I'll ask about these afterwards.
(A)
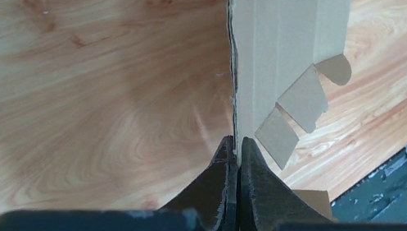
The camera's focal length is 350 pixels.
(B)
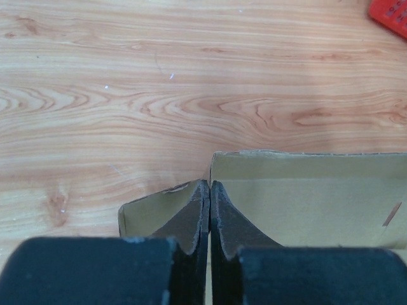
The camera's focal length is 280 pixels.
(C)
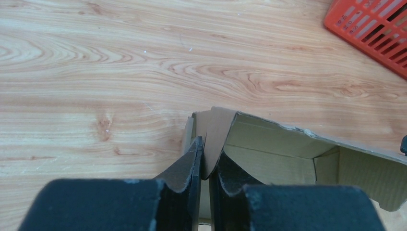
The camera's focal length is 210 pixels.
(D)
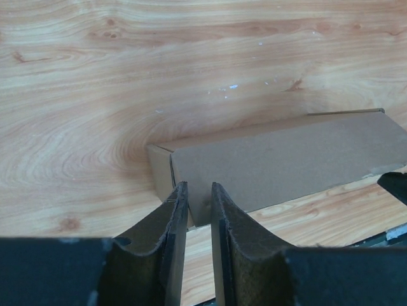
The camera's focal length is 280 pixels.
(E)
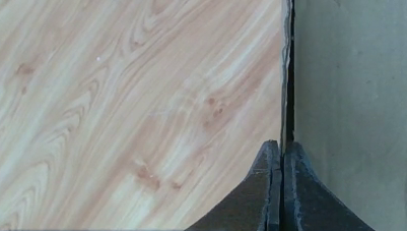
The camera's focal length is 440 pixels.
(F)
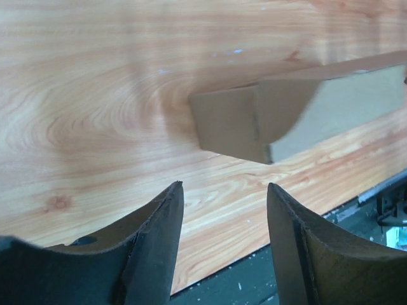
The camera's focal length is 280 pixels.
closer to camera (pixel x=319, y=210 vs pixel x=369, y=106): pixel x=369, y=106
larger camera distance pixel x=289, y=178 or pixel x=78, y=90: pixel x=289, y=178
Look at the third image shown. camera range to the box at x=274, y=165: 25.6 cm
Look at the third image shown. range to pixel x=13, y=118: 21.0 cm
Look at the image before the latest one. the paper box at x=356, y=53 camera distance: 15.5 cm
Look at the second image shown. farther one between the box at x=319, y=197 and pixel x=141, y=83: pixel x=141, y=83
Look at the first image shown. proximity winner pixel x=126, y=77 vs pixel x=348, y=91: pixel x=126, y=77
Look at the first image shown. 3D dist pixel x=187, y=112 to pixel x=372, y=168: 28.9 cm
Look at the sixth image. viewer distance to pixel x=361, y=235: 39.5 cm
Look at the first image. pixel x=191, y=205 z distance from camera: 8.1 cm
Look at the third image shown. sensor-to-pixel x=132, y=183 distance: 3.3 cm
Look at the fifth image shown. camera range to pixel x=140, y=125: 39.8 cm
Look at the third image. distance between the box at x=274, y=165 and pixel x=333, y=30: 31.1 cm
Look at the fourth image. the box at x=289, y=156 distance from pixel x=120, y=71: 16.0 cm
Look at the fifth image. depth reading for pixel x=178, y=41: 37.4 cm
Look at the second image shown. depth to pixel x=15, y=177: 22.8 cm
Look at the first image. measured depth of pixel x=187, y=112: 30.4 cm
